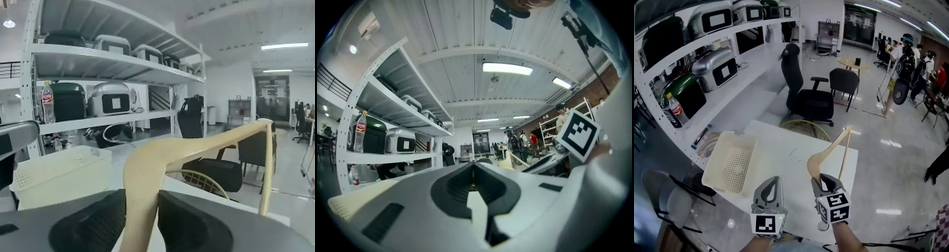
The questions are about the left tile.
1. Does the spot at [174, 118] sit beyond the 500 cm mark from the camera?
no
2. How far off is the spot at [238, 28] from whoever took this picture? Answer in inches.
91.4 in
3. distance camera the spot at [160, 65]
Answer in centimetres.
106.5 cm
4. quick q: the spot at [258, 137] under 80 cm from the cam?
no
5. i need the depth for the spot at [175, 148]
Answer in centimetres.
14.8 cm
